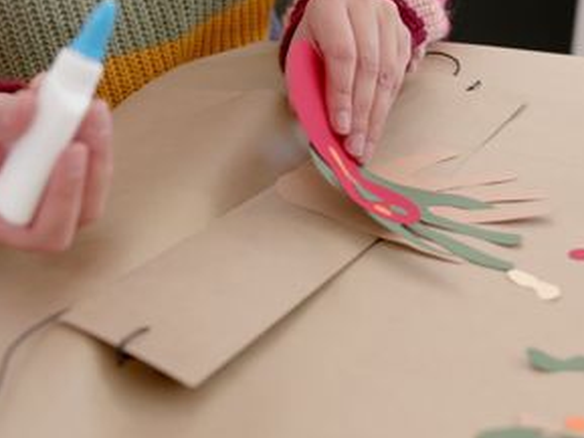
| farthest of the white glue bottle at pixel (53, 120) and the pink paper cutout at pixel (330, 144) | the pink paper cutout |
| true distance the pink paper cutout at pixel (330, 144) to the white glue bottle at pixel (53, 120) | 27.1 cm |
| pixel (492, 394) camera depth | 88.1 cm |
| depth of pixel (265, 404) | 88.1 cm |
| pixel (41, 184) depth value | 87.6 cm |
| direct distance pixel (265, 404)–pixel (41, 184) | 16.2 cm |
